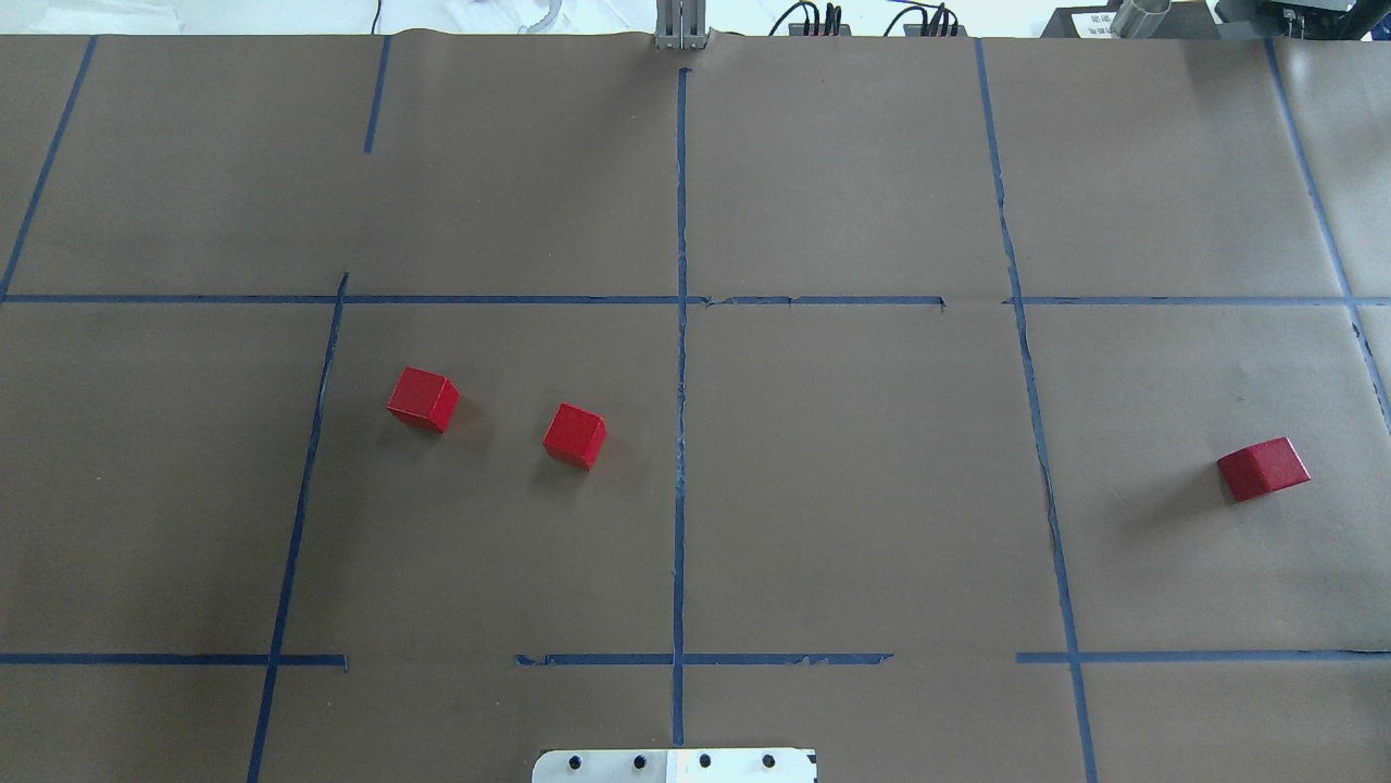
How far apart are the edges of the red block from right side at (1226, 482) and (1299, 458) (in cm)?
7.1
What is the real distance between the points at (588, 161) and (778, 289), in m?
0.301
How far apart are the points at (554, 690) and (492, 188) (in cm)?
59.5
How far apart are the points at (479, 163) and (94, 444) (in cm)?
53.4
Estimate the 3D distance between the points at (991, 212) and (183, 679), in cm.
102.2
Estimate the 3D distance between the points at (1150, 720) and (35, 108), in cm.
148.8
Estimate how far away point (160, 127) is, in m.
0.977
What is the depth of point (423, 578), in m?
0.787
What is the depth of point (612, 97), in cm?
100.8
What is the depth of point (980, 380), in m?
0.867
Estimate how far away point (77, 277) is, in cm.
90.0
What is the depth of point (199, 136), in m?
0.975
